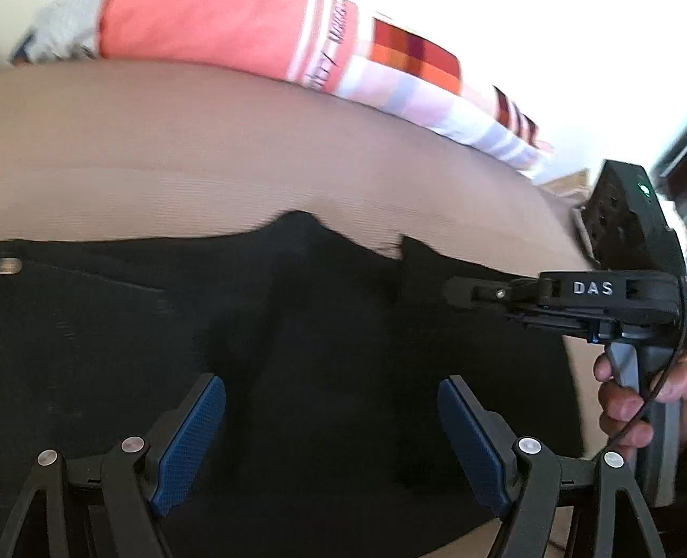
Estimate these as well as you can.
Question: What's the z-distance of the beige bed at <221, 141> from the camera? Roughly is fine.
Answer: About 11in from the camera.

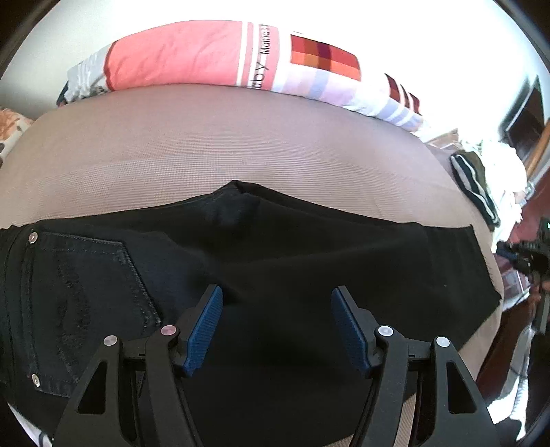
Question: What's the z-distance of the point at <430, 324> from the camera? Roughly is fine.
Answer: About 7in from the camera.

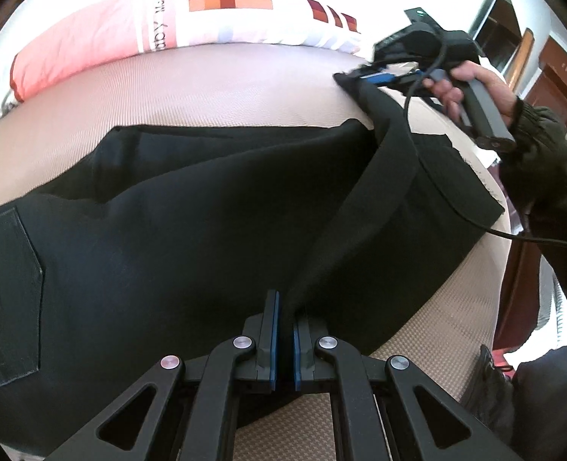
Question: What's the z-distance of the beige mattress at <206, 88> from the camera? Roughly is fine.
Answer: About 10in from the camera.

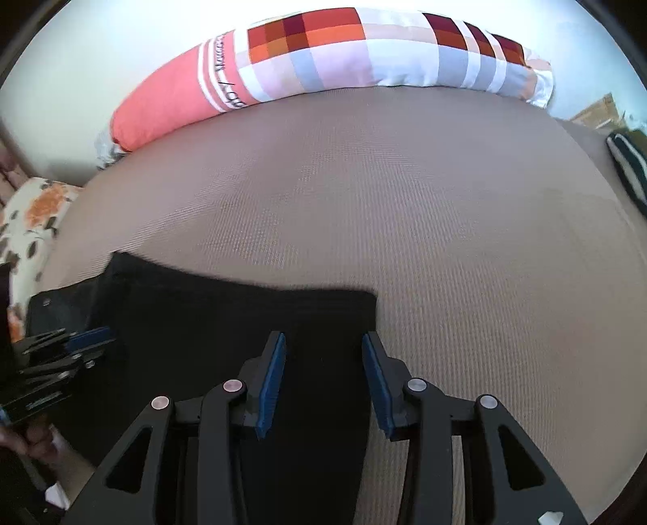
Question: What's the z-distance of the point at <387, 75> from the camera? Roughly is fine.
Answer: About 11in from the camera.

